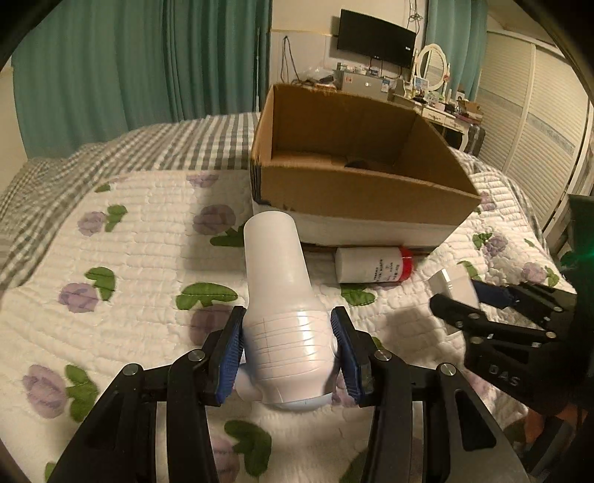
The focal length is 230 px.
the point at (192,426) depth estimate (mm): 44
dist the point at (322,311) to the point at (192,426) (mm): 72
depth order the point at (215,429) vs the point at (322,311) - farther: point at (215,429)
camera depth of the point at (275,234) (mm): 121
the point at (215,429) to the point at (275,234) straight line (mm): 144
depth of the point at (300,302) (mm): 98
